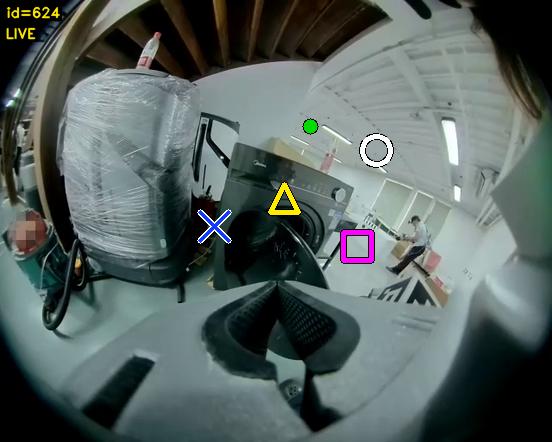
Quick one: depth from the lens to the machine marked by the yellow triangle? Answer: ~0.53 m
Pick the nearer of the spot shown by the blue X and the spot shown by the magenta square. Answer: the spot shown by the blue X
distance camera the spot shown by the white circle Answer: ~3.49 m
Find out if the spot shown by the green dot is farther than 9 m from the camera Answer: nope
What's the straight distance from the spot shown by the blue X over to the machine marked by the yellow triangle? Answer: ~0.81 m
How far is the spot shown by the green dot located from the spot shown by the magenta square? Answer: ~4.16 m
